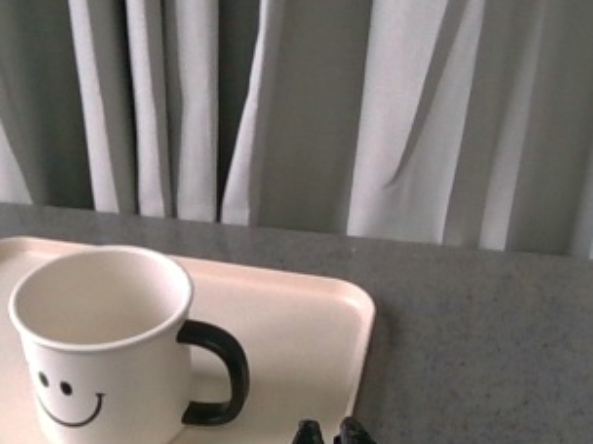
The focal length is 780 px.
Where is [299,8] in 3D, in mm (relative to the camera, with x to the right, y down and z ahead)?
(2, -150, 557)

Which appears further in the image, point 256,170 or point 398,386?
point 256,170

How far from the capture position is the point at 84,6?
56.7cm

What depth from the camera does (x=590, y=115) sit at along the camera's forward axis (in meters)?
0.577

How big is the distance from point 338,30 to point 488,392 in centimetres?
27.5

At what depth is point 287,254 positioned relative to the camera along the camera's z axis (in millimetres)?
616

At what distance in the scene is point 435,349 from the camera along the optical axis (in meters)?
0.509

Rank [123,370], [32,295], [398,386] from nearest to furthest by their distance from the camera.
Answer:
[123,370]
[32,295]
[398,386]

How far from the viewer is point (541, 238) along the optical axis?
62.7 cm

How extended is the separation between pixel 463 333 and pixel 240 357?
0.193m

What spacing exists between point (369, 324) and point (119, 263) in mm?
173

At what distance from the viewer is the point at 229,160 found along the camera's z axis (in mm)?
635

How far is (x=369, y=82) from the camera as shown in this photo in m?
0.564

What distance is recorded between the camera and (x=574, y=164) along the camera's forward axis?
23.55 inches

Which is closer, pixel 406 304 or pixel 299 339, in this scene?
pixel 299 339

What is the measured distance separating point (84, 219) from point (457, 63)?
1.098 ft

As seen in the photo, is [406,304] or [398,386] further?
[406,304]

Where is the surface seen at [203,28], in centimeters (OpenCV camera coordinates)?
(-6.6, -13.8, 56.1)

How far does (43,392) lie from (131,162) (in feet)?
0.967

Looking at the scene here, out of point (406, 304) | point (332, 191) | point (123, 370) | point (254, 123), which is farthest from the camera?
point (332, 191)

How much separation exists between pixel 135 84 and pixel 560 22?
0.308m

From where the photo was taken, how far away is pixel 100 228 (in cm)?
64.8

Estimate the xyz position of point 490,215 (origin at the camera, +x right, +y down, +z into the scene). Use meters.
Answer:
(0.150, -0.005, 0.608)
